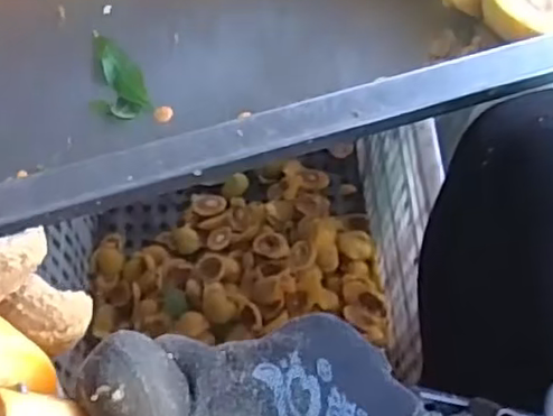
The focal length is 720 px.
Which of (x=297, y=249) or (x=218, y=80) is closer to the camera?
(x=218, y=80)

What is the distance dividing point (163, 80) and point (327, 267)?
1.256 ft

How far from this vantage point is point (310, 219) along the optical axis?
84.8cm

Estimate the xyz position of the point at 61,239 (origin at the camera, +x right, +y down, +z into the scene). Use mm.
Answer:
(-208, 30, 690)

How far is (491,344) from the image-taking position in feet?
1.342

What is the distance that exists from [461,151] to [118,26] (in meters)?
0.250

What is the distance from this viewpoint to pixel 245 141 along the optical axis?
40.6 cm

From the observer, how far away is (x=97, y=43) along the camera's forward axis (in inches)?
19.29

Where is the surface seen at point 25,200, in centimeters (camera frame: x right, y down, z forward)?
(-13.7, -0.4, 38.7)

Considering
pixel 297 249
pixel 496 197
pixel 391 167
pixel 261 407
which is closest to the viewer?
pixel 261 407

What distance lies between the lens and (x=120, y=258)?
830 mm

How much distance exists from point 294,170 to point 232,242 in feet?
0.398

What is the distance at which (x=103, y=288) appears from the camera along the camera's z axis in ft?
2.653

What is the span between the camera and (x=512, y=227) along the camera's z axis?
15.67 inches

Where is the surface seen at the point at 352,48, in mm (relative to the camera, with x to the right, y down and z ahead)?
(53, -111, 501)

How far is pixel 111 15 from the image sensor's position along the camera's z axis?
506 millimetres

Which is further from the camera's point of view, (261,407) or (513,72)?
(513,72)

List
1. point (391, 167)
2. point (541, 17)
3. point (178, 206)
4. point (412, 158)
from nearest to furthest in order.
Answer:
point (541, 17) < point (412, 158) < point (391, 167) < point (178, 206)

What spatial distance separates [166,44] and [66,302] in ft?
1.078

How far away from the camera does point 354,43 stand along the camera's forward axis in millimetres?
503

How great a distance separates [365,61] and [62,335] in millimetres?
351

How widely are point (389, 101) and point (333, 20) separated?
118 millimetres

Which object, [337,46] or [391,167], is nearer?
[337,46]
